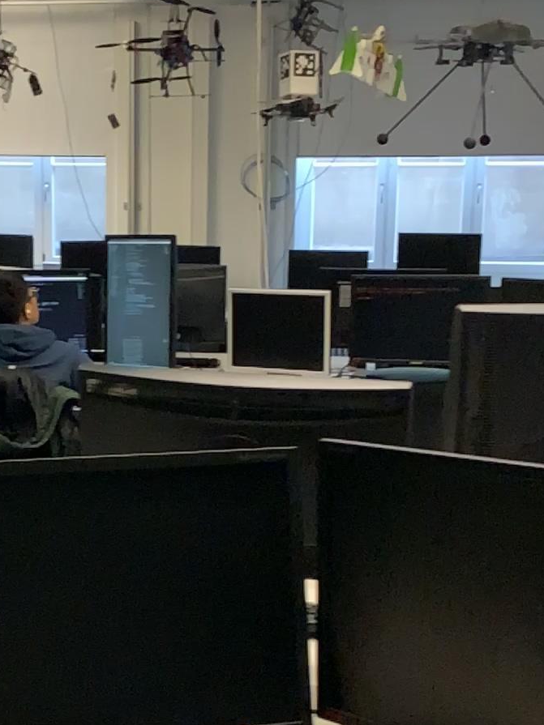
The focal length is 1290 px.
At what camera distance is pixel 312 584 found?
1.65 metres

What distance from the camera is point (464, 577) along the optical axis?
4.96 feet

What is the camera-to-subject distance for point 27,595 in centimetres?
151

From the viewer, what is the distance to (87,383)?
7.20 ft

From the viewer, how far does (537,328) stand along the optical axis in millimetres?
2074

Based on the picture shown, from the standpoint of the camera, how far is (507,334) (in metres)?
2.07

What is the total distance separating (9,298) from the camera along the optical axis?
4.71 m

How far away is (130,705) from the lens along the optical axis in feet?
5.05
